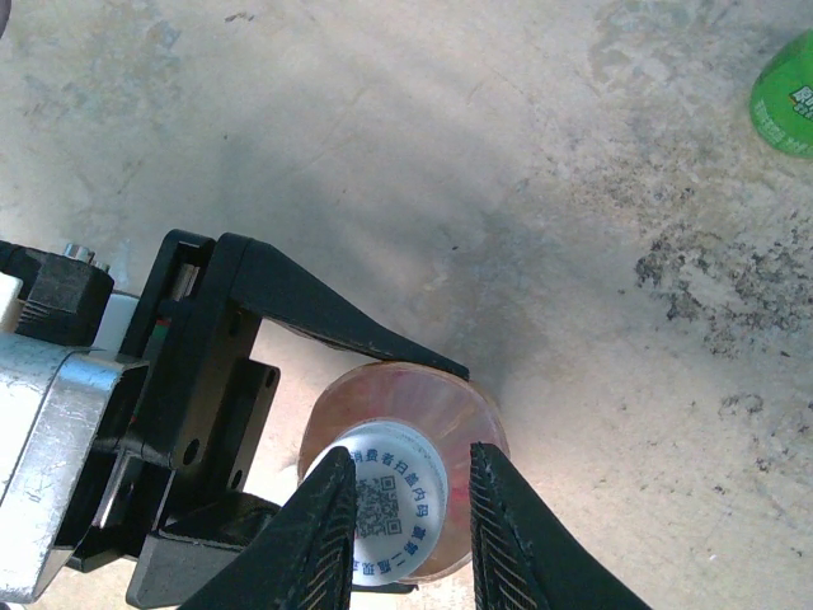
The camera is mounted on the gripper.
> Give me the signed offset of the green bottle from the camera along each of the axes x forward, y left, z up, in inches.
(10.4, -7.9, 4.5)
